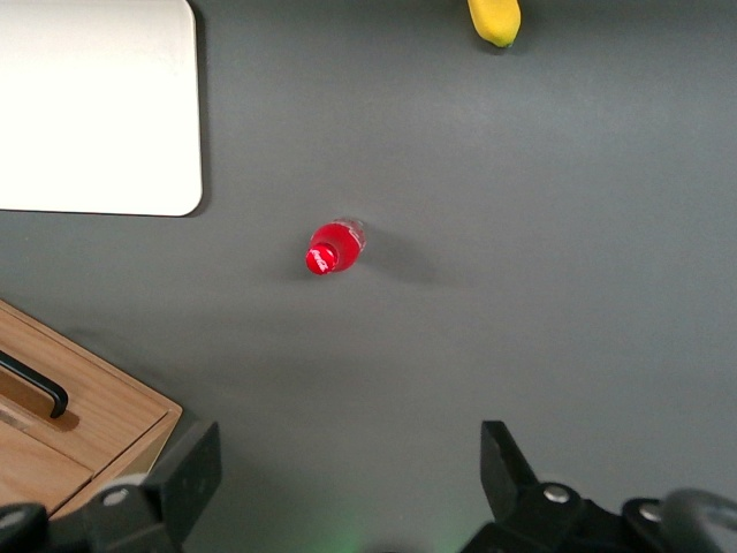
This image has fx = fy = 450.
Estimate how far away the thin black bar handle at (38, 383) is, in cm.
51.7
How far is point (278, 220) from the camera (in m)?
0.578
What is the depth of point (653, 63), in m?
0.514
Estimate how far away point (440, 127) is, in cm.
54.2
